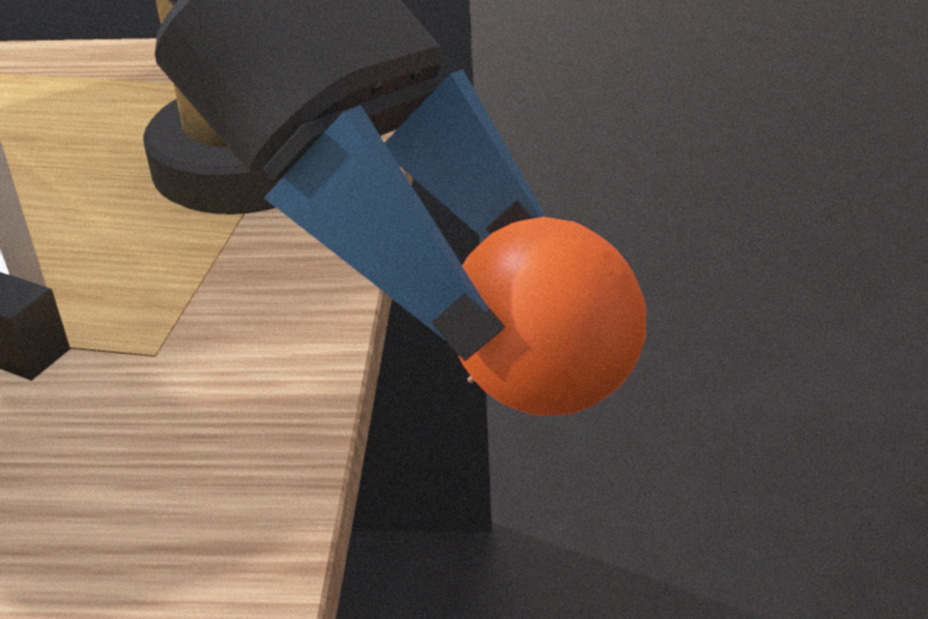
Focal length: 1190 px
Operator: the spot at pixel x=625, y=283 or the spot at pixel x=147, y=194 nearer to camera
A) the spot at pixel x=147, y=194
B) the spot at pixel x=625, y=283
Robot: B
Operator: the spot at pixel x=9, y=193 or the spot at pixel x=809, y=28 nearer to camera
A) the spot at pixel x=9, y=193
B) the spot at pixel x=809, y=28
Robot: A
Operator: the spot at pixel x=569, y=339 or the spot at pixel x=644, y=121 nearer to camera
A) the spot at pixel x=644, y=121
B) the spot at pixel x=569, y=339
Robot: B
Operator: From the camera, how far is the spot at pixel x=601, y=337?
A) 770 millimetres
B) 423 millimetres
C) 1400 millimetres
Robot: B
